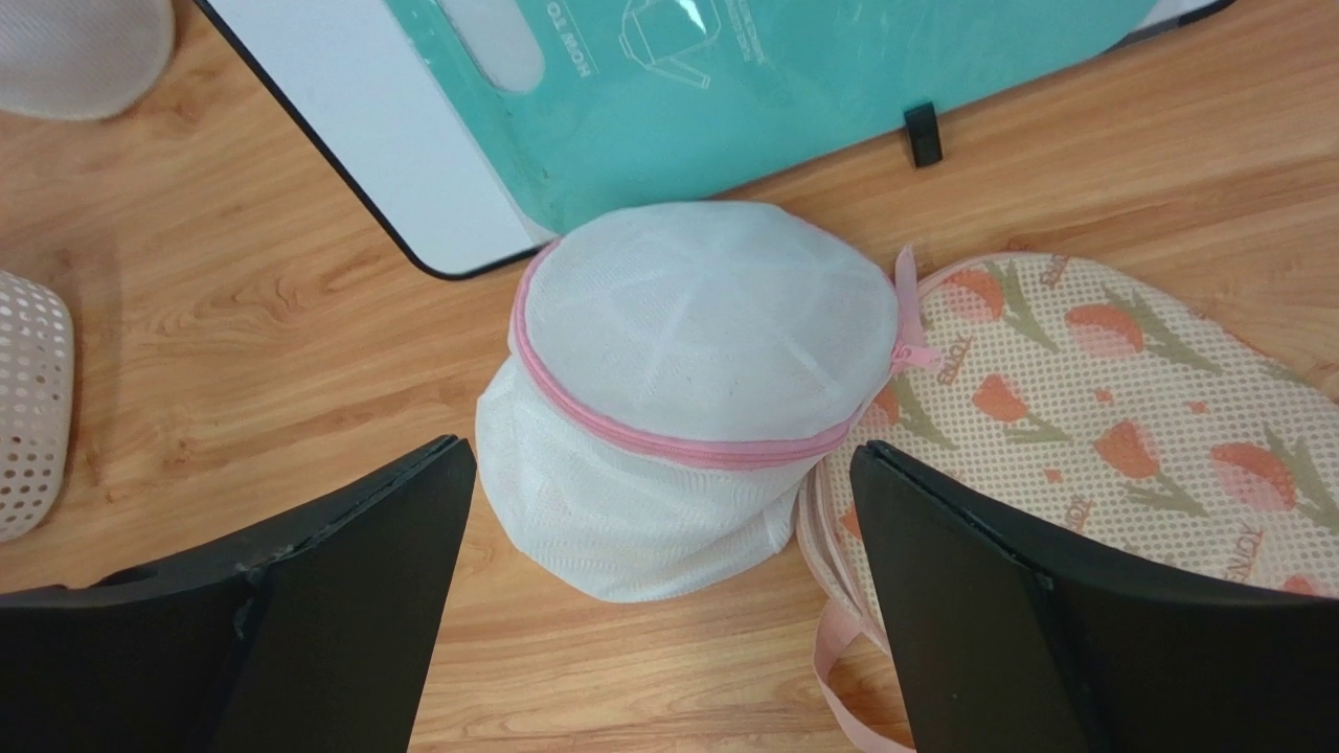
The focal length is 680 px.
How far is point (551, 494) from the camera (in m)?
0.28
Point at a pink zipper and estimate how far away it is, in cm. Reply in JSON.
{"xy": [691, 447], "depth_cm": 23.1}
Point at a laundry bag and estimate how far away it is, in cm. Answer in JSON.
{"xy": [691, 345], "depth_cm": 24.8}
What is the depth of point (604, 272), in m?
0.28
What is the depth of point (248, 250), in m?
0.48
